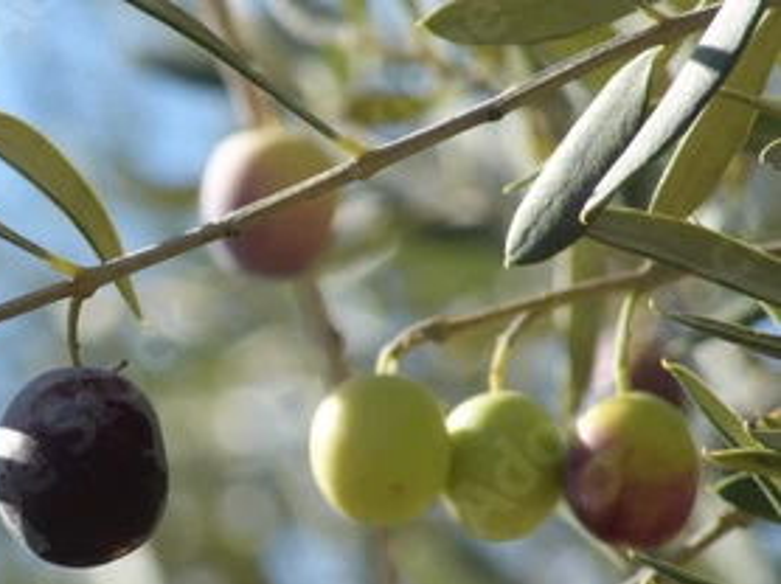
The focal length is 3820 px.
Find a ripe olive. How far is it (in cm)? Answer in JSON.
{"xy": [80, 467], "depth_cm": 39.6}
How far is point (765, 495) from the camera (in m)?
0.392
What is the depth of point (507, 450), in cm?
46.6
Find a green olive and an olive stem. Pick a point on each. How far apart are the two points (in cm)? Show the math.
Green olive: pixel (380, 450), depth ≈ 46.3 cm
Olive stem: pixel (625, 341), depth ≈ 46.9 cm
Difference across the image ≈ 3.3 cm
Depth difference = 46.9 - 46.3 = 0.6 cm
Total distance = sqrt(difference across the image^2 + depth difference^2) = sqrt(3.3^2 + 0.6^2) = 3.4 cm
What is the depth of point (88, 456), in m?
0.396
